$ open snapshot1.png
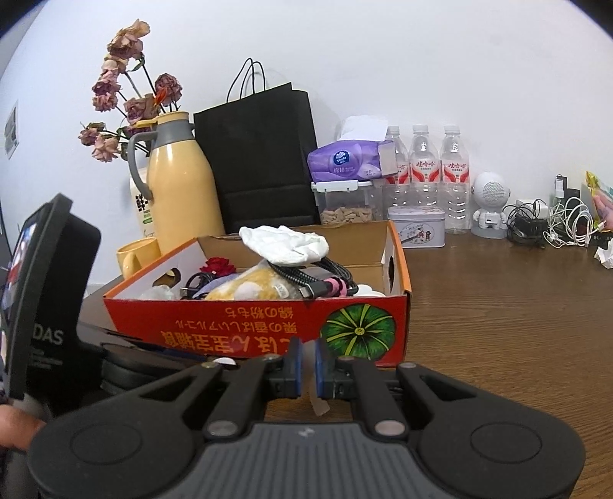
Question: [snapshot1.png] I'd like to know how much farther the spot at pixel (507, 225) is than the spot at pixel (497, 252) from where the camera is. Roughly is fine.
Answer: Something like 68 mm.

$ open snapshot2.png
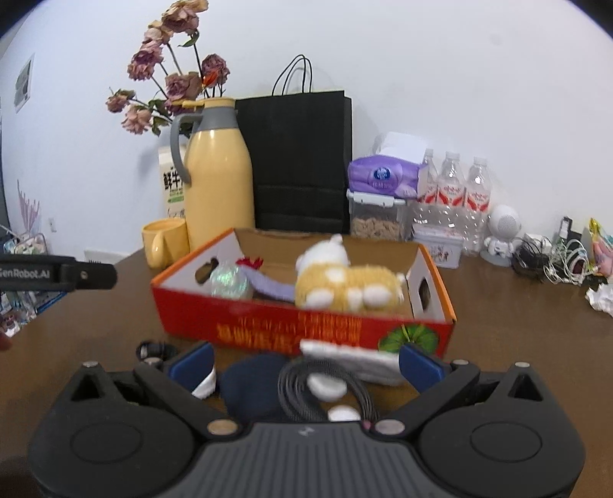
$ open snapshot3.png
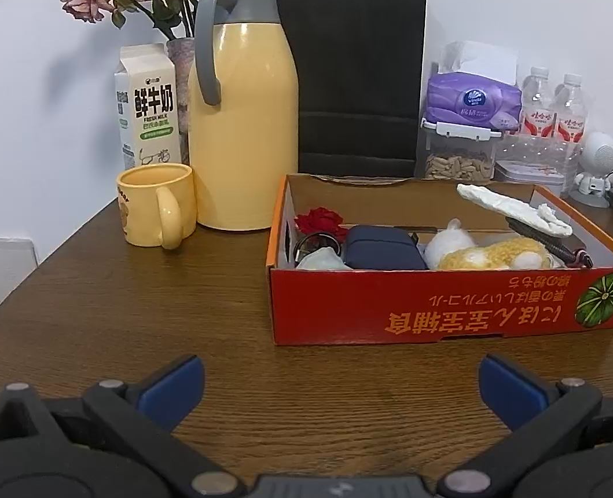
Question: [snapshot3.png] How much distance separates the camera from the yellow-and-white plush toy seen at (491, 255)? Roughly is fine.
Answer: 325 mm, roughly.

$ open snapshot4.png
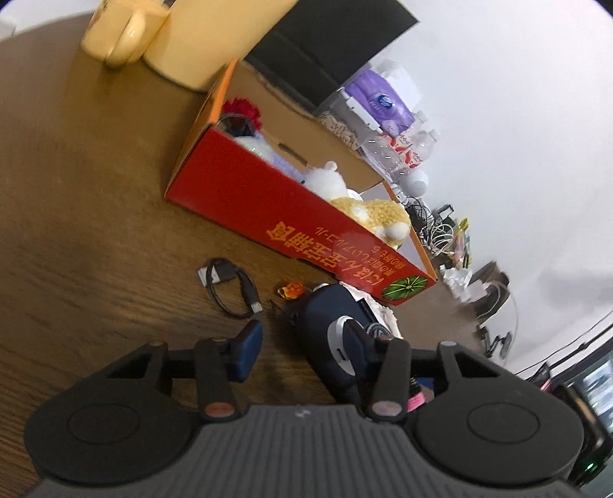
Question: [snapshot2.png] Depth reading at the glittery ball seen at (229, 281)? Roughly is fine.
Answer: Close to 348 mm.

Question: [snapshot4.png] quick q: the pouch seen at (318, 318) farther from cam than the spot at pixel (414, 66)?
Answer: no

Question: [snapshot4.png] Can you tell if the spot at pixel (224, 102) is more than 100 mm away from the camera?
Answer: yes

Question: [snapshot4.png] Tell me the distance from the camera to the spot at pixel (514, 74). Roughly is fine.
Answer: 489 mm.

